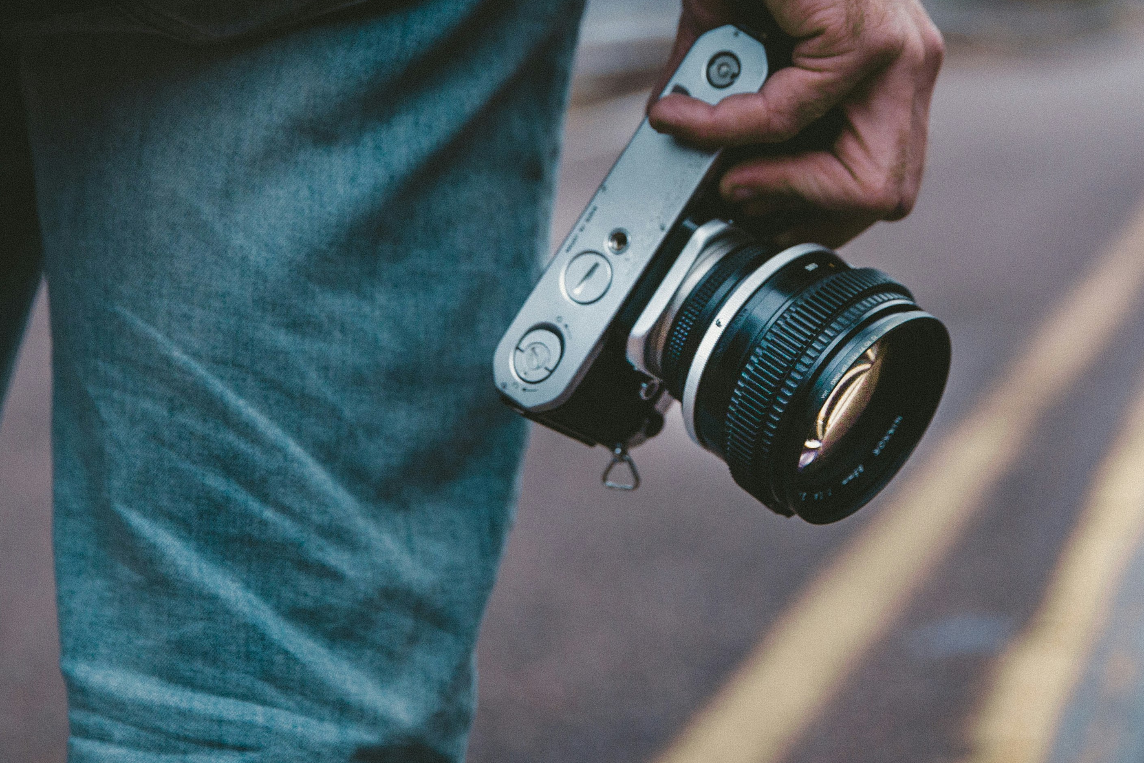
- teleop here, will the camera lens at pixel (801, 372) fit between the pads at 100 mm open?
- Yes
- How far off is the camera lens at pixel (801, 372) from the camera top plate at pixel (620, 235) (millimeters)?
- 63 mm
